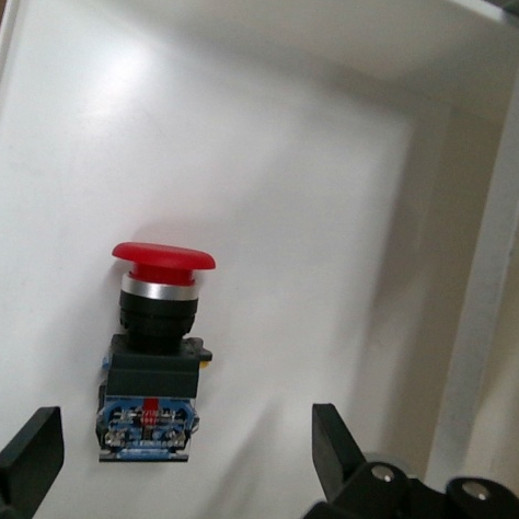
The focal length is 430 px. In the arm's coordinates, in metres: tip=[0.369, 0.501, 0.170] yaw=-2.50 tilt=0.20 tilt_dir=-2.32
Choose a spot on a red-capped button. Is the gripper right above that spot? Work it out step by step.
Red-capped button: pixel (149, 355)
Spot straight below the gripper: (186, 412)
Gap right in the picture ≈ -0.015 m
Gap up in the picture ≈ 0.027 m
Picture right, in the arm's axes = (cos(yaw), sin(yaw)) = (cos(-2.50), sin(-2.50)) = (-0.801, -0.598)
Picture up, in the arm's axes = (-sin(yaw), cos(yaw)) = (0.598, -0.801)
Move = gap right × picture right + gap up × picture up = -0.015 × (-0.801, -0.598) + 0.027 × (0.598, -0.801) = (0.028, -0.013) m
New position = tip + move = (0.369, 0.501) + (0.028, -0.013) = (0.397, 0.488) m
Distance to move = √(0.028² + (-0.013)²) = 0.031 m
Lined up (within 0.02 m)? 0.031 ≥ 0.02, so no
